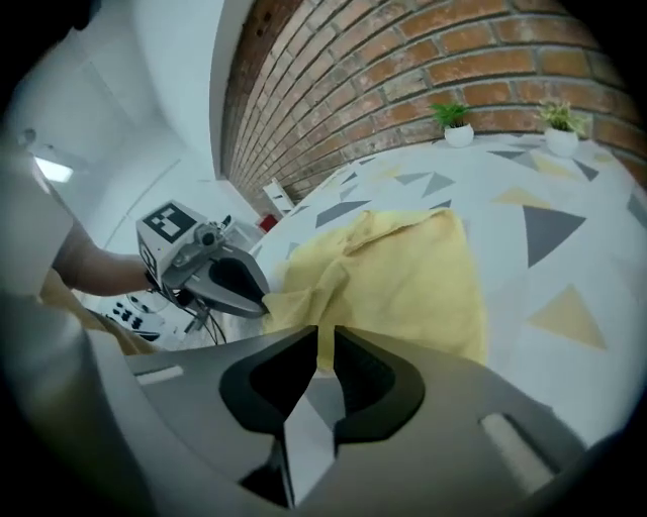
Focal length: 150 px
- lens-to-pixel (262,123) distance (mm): 613
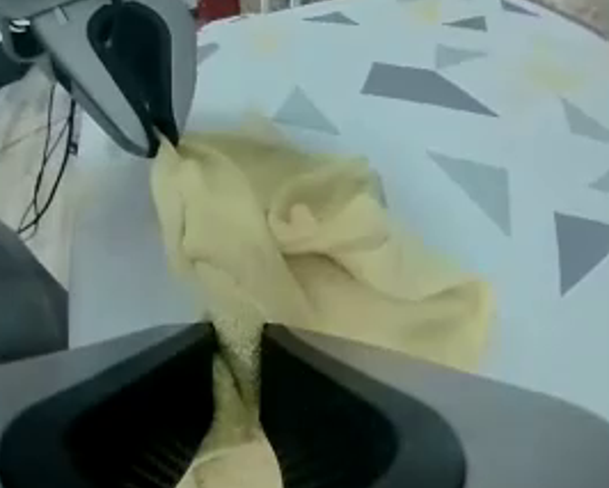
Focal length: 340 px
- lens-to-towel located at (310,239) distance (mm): 174
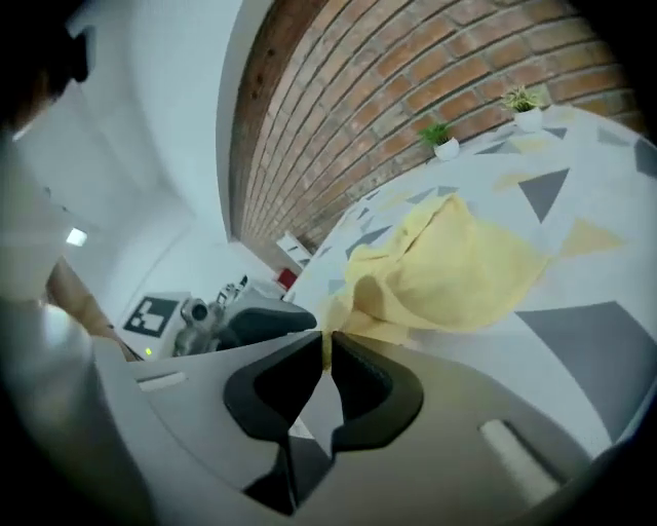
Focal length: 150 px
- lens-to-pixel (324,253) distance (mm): 471
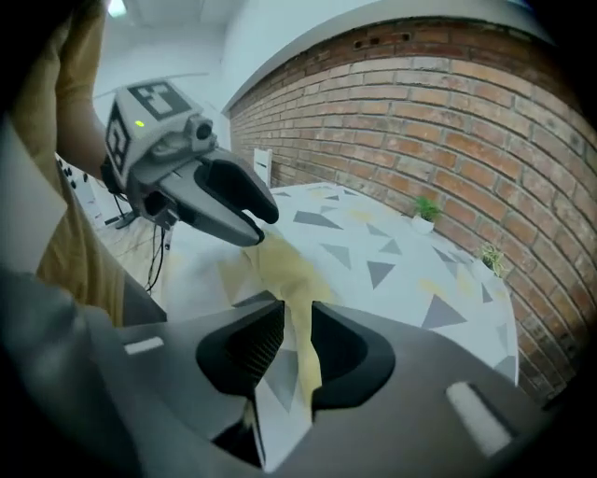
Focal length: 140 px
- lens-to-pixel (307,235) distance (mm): 276
